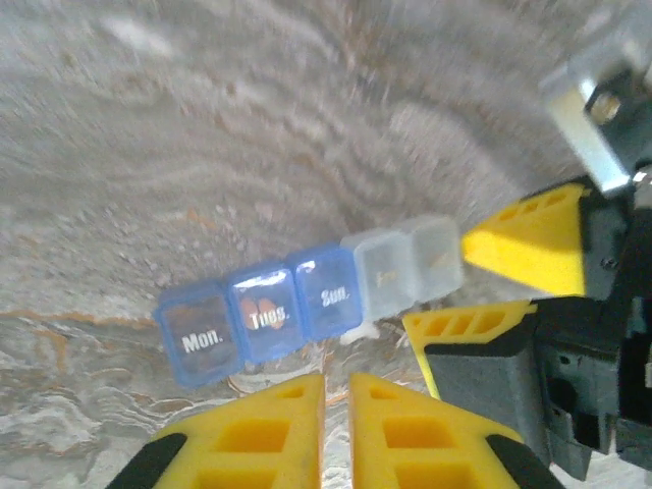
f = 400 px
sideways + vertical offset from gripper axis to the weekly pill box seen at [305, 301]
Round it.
left by 1 cm; down by 3 cm
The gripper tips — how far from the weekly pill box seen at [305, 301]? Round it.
9 cm
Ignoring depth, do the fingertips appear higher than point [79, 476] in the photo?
yes
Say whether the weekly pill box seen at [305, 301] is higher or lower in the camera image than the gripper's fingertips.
higher
